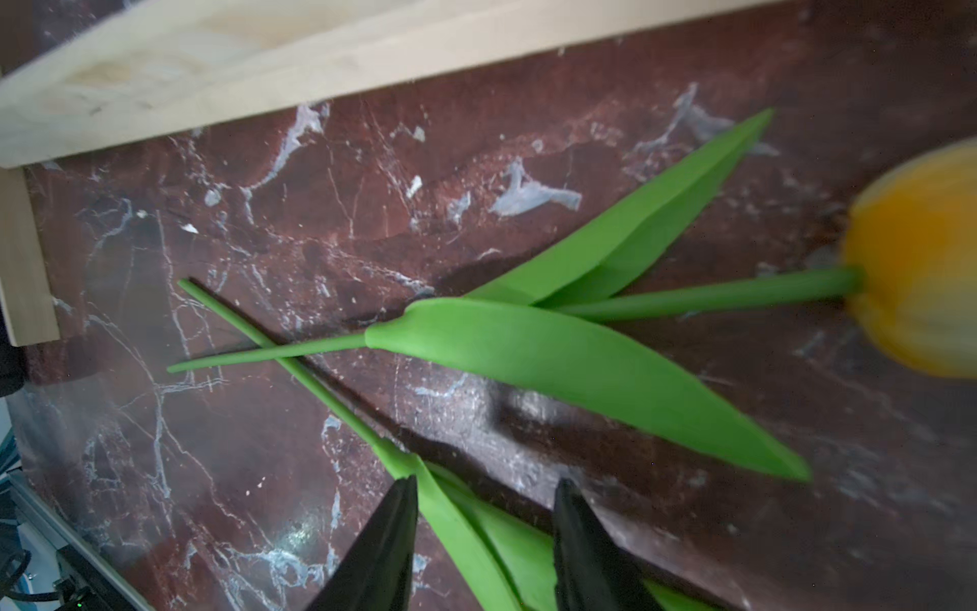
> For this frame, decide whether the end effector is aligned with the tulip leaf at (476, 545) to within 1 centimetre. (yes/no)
No
